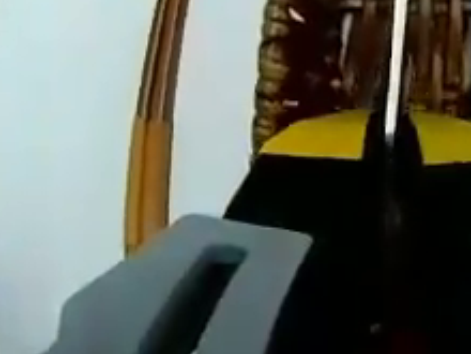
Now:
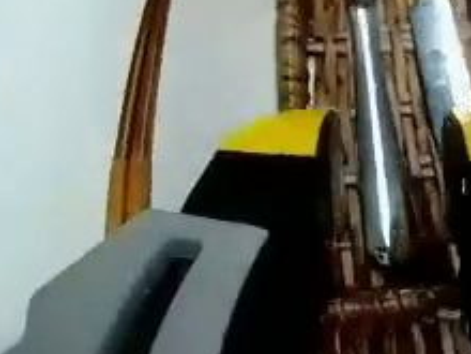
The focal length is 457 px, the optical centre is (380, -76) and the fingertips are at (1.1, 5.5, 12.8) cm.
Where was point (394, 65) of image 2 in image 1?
[448, 33]
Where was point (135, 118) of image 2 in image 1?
[154, 83]
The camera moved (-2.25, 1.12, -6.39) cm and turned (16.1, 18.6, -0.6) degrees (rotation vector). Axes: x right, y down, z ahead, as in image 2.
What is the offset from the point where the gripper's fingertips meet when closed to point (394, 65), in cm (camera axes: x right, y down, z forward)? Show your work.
Same point in image 1: (448, 33)
Lens distortion: small
Without the rotation = (448, 33) rotated by (-16.1, -18.6, 0.6) degrees = (294, 185)
Shift in y = 185 - 65 = 120 px
Pixels from centre = 185 - (-76) = 261 px
Depth = (focal length × move down - pixels from centre × move ahead) / shift = (457 × 1.12 - 261 × (-6.39)) / 120 = (511.84 - (-1667.79)) / 120 = 2179.63 / 120 = 18.2 cm
Right of the camera ≈ 0.6 cm
Down from the camera ≈ 5.8 cm
Offset = (right, down, depth) - fingertips = (0.6, 5.8, 18.2) - (1.1, 5.5, 12.8) = (-0.5, 0.3, 5.4) cm
Would the fingertips close on that exact spot? no
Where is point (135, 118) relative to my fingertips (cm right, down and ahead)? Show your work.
Same point in image 1: (154, 83)
Lens distortion: noticeable, but triangulation still works here
Without the rotation = (154, 83) rotated by (-16.1, -18.6, 0.6) degrees = (-156, 325)
Shift in x = -156 - 135 = -291 px
Pixels from centre = -156 - 380 = -536 px
Depth = (focal length × move right - pixels from centre × move ahead) / shift = (457 × (-2.25) - (-536) × (-6.39)) / (-291) = (-1028.25 - 3425.04) / (-291) = -4453.29 / (-291) = 15.3 cm
Right of the camera ≈ -9.9 cm
Down from the camera ≈ 7.9 cm
Offset = (right, down, depth) - fingertips = (-9.9, 7.9, 15.3) - (1.1, 5.5, 12.8) = (-11.0, 2.4, 2.5) cm
Would the fingertips close on that exact spot? no
